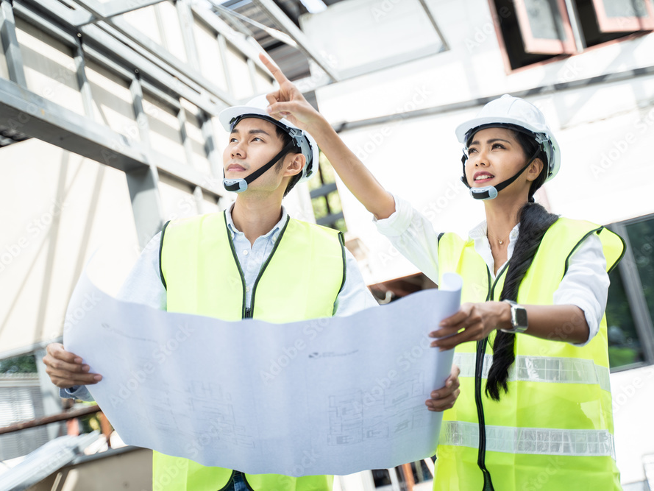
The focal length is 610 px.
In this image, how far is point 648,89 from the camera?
6.99m

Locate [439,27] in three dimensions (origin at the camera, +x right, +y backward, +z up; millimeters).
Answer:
(1155, -6258, 2234)

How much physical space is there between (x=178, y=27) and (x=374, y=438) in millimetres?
5382

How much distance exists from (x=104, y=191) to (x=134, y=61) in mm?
1657

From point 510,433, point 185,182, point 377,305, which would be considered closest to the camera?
point 377,305

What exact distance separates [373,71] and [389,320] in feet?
18.1

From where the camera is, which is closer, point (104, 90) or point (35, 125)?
point (35, 125)

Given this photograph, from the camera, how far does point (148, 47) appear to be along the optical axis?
4.51 metres

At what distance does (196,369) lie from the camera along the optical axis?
4.27ft

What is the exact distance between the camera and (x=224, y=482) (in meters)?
1.54

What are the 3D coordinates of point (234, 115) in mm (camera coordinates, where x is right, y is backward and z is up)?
(-311, -2062, 438)

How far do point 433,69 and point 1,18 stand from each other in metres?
5.37

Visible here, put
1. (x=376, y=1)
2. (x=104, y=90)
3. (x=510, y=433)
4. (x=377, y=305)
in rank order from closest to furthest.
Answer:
1. (x=377, y=305)
2. (x=510, y=433)
3. (x=104, y=90)
4. (x=376, y=1)

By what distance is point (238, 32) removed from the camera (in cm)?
765

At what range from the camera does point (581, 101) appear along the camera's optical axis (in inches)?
280

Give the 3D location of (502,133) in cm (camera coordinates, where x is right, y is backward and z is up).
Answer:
(58, -202, 37)

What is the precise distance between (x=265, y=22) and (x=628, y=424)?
6412 mm

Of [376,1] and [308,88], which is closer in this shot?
[308,88]

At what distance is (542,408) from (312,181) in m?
10.5

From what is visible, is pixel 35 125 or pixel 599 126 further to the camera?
pixel 599 126

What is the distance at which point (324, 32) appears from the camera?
27.1 ft

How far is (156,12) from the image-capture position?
17.9 feet

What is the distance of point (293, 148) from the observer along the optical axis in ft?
6.88
